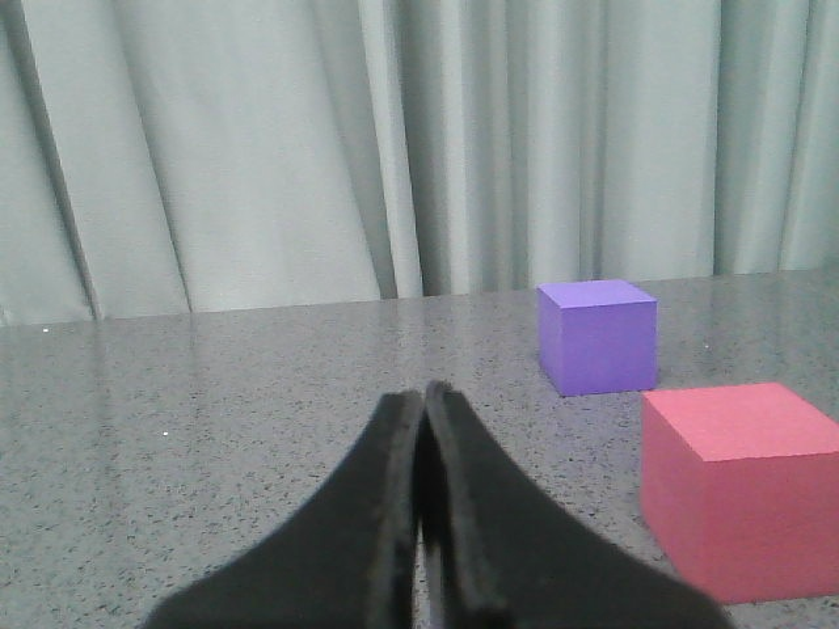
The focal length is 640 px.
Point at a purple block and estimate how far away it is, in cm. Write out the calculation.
Location: (595, 324)
Edge pixels: (539, 339), (656, 335)
Span in pixels = √((656 - 539)² + (339 - 335)²) = 117 px
Actual span ≈ 7.9 cm
Distance from the camera = focal length · actual span / span in pixels = 640 · 7.9 / 117 = 43.2 cm
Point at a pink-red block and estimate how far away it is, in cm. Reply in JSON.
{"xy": [738, 459], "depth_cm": 22.1}
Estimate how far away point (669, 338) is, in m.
0.508
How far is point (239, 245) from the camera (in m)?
0.663
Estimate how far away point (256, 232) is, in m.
0.659
